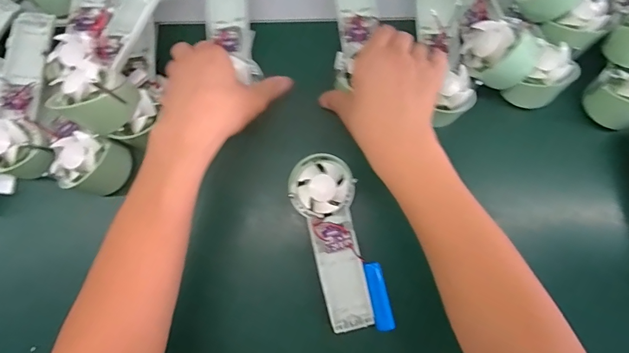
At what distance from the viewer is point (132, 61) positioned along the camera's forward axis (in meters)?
0.408

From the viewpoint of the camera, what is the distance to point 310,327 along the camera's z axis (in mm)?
436

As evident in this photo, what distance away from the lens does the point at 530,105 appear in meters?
0.423

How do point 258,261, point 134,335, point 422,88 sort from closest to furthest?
1. point 134,335
2. point 422,88
3. point 258,261

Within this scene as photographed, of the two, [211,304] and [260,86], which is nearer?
[260,86]

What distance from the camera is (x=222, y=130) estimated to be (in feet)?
1.037

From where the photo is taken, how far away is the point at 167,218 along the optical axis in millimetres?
295

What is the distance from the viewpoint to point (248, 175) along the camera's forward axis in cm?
47.3

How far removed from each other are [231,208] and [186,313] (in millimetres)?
129

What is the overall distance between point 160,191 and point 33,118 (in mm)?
223

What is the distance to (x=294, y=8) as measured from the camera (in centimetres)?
44.2

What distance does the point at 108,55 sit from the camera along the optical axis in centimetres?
38.1

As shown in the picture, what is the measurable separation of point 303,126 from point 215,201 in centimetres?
14.0

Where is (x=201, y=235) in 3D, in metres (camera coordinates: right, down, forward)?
(-0.135, 0.071, 0.463)

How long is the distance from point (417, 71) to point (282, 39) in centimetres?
18.8

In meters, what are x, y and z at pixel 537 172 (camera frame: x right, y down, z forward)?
(0.311, -0.005, 0.539)

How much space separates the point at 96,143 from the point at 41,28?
0.148 meters

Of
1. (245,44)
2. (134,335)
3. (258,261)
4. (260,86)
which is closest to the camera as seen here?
(134,335)

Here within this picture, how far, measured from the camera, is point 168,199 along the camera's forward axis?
0.293 m

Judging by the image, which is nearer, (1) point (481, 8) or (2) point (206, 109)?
(2) point (206, 109)

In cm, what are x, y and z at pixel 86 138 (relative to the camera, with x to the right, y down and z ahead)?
(-22.5, -3.7, 38.4)

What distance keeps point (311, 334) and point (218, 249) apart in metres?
0.146

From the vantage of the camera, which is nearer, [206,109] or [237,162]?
[206,109]
